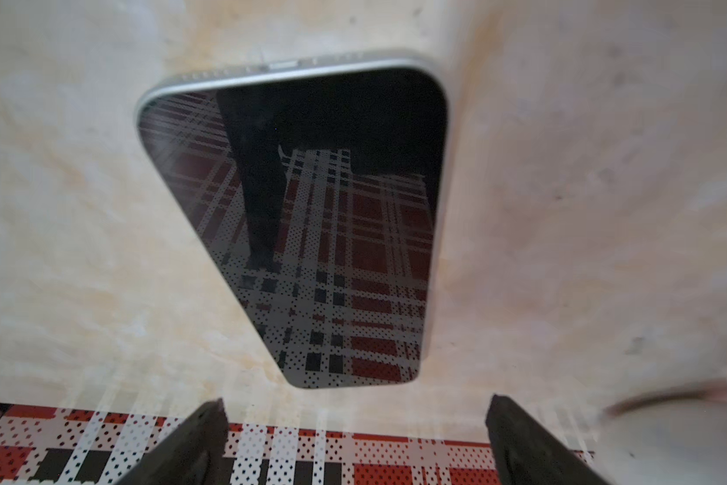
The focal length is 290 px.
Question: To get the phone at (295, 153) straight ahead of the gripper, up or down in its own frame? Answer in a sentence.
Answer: Move the gripper up.

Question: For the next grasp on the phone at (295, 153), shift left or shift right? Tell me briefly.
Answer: Left, no doubt.

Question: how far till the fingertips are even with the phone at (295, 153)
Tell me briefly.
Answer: 16 millimetres in the pointing direction.

